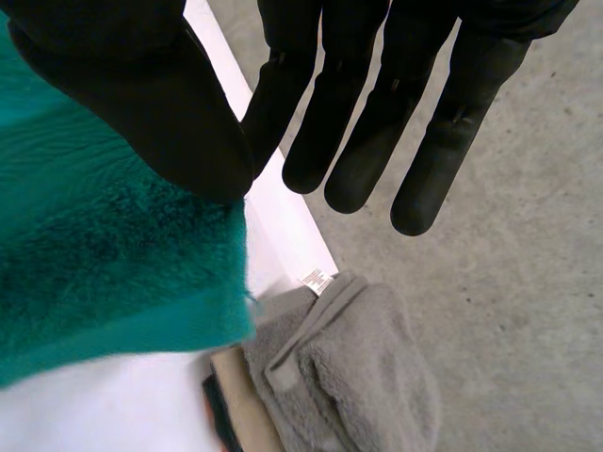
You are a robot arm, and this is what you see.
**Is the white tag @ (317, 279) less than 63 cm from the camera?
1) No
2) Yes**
2

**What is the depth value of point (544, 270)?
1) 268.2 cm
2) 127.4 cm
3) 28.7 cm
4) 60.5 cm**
4

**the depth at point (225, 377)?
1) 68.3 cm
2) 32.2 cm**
2

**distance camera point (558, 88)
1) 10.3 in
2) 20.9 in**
2

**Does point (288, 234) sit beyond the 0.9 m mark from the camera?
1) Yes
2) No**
2

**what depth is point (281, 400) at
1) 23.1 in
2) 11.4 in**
2

